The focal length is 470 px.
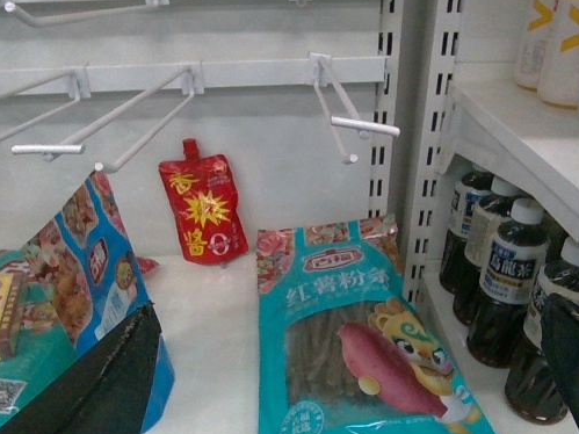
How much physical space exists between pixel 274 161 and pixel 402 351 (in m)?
0.306

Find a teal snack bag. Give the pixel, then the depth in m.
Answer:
(370, 367), 0.434 m

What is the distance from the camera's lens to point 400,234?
0.745 m

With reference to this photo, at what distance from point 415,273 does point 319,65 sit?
14.75 inches

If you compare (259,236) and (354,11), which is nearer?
(354,11)

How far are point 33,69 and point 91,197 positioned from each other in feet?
0.836

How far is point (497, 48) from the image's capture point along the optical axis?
1.867 ft

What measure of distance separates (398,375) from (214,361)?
0.660 feet

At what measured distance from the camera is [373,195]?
0.682 metres

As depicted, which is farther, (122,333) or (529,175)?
(529,175)

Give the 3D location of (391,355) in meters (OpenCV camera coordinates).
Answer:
(0.099, 0.135, 0.448)

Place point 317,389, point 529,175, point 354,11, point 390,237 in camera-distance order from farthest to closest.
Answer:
point 390,237, point 354,11, point 317,389, point 529,175

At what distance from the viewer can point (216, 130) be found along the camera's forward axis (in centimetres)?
61.1

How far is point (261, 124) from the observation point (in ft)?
2.004

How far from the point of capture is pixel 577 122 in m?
0.435

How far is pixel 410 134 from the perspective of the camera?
658 mm

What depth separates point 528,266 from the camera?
0.481 metres

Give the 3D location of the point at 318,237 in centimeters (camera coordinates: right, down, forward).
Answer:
(4.1, 2.9, 66.8)

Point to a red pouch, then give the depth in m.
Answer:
(202, 209), 0.646 m
